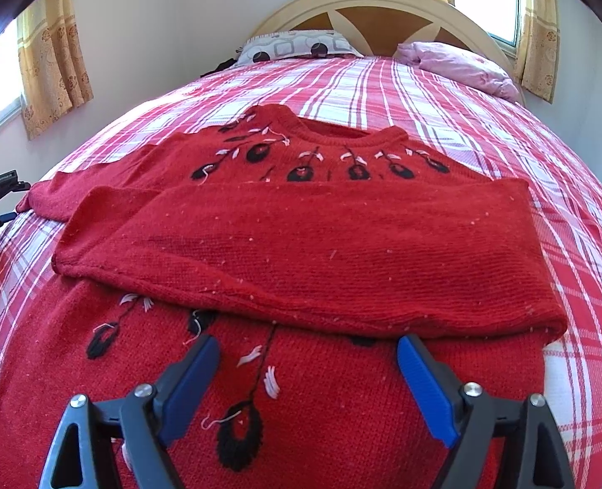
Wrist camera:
How much farther from the viewer is the surface at (131, 97) than the surface at (202, 469)? No need to be exact.
1097 mm.

Does the camera see the surface at (317, 58) from a shorter distance than the surface at (389, 166)? Answer yes or no.
No.

What's the camera depth reading for the surface at (518, 218)? No need to be exact.
131 mm.

Give me the range from the camera to the surface at (206, 183). No need to be exact.
208 mm.

How far does the surface at (299, 405) lie from the point of view of this shot? No need to be exact.
87 mm.

